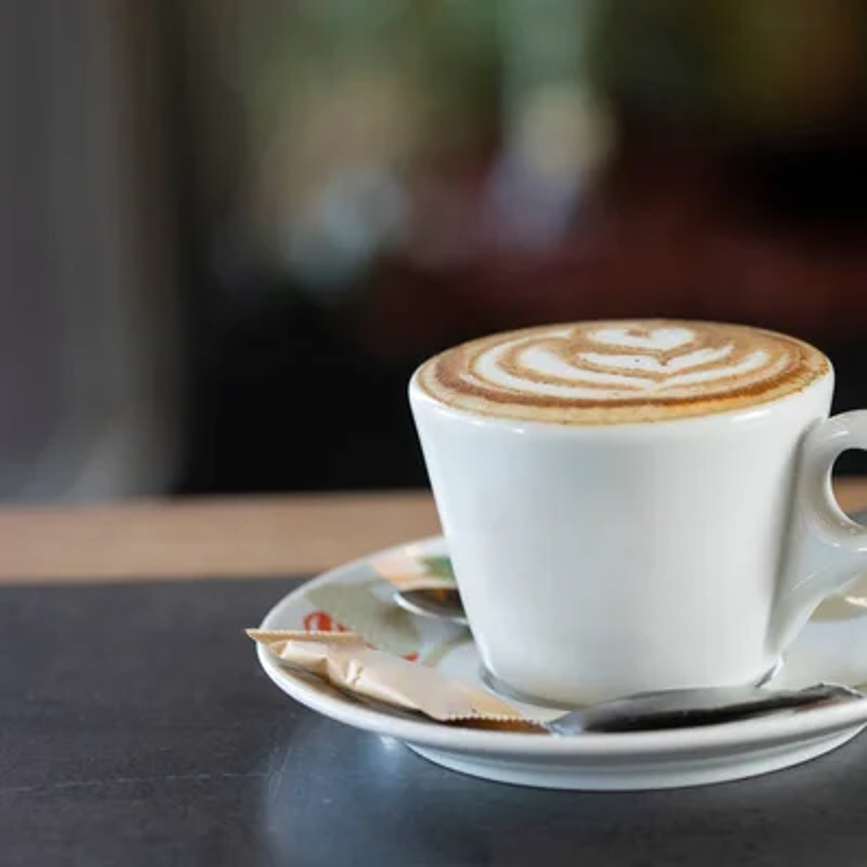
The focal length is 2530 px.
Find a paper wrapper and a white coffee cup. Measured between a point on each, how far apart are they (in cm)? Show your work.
Paper wrapper: pixel (391, 679), depth: about 52.9 cm
White coffee cup: pixel (649, 512), depth: about 52.1 cm
Difference in the image plane: about 6.5 cm
Depth difference = 52.9 - 52.1 = 0.8 cm
Straight-line distance = sqrt(difference in the image plane^2 + depth difference^2) = sqrt(6.5^2 + 0.8^2) = 6.5 cm
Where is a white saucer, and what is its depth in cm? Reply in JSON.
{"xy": [701, 753], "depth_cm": 50.1}
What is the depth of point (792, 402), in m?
0.53
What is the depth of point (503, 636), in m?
0.55
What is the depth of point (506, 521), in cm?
53.2
